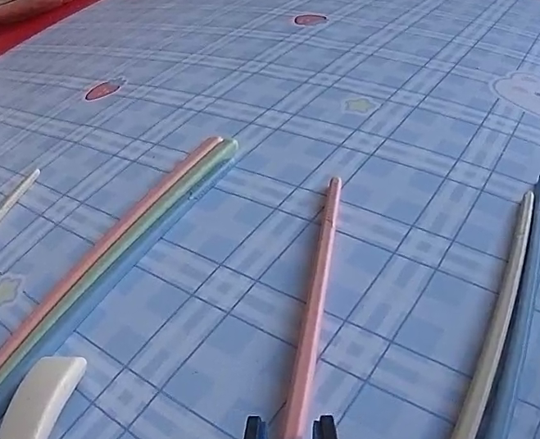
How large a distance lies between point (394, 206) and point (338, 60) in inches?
5.73

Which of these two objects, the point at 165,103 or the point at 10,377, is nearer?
the point at 10,377

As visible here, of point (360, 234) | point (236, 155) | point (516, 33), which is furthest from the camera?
point (516, 33)

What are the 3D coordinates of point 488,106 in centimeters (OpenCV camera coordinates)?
(11.4, -6.3, 24.5)

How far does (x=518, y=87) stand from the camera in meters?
0.260

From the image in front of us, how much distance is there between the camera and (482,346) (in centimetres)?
14.0

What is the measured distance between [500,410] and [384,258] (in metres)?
0.069

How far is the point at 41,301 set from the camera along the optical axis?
176mm

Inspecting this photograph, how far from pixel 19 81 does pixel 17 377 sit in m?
0.319

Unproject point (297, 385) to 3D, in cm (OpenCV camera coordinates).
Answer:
(0.8, 4.7, 13.7)

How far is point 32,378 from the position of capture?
13.6cm

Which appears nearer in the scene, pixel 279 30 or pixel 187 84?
pixel 187 84

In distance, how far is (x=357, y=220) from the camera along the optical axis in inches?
7.47

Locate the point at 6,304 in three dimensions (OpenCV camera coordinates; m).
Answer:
(-0.108, 0.031, 0.184)

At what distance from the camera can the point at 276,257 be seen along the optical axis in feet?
0.592

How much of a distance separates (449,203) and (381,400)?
9.2 centimetres

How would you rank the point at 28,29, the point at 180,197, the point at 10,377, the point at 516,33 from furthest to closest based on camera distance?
the point at 28,29, the point at 516,33, the point at 180,197, the point at 10,377

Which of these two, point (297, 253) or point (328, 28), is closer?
point (297, 253)

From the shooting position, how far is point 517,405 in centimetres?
12.3

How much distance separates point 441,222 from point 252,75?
0.166 metres

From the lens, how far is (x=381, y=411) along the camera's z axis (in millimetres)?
130

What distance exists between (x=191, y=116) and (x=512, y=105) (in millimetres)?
173

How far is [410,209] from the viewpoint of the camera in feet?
0.626
